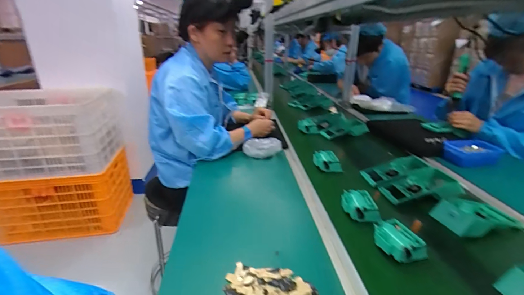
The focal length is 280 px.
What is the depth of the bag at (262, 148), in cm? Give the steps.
Edge pixels: (242, 149), (282, 147)
Physical span: about 13.7 cm
Span in the image = sqrt((282 - 242)^2 + (149 - 147)^2) = 40 px
Depth = focal length * physical span / span in the image = 280 * 13.7 / 40 = 95.9 cm
